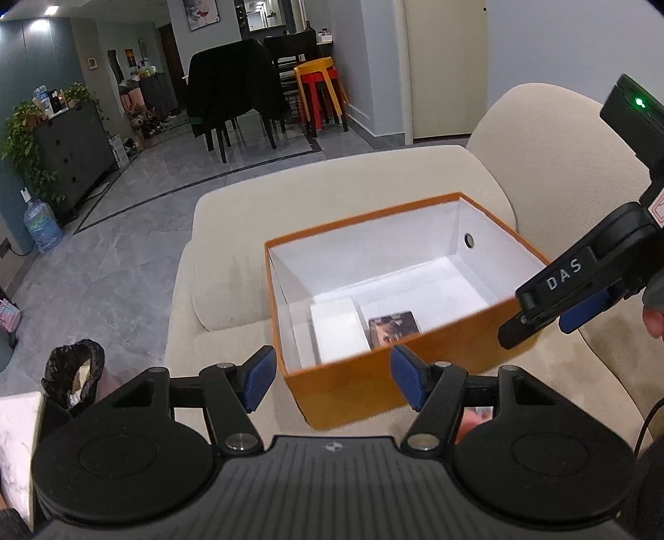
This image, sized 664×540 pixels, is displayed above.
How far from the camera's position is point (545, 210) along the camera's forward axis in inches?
16.66

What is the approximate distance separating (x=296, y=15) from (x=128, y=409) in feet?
14.41

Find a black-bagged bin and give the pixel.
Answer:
(73, 374)

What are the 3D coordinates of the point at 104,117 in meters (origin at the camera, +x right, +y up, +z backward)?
(-2.421, 1.696, -2.242)

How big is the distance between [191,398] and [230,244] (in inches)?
16.15

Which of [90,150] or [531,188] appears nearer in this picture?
[531,188]

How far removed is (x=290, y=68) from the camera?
6.463ft

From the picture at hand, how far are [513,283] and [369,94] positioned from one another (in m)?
1.64

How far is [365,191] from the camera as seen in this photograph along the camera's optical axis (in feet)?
1.65

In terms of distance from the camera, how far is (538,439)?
0.169ft

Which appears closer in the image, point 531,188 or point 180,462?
point 180,462

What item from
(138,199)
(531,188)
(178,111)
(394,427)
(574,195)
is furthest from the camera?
(178,111)

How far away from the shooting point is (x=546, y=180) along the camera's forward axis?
411mm

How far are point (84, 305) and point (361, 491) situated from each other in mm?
1561

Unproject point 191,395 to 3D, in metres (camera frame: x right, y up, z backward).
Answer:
(-0.046, -0.037, -0.087)

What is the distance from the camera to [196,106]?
5.150 ft

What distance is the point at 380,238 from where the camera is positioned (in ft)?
1.34

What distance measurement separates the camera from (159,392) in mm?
74
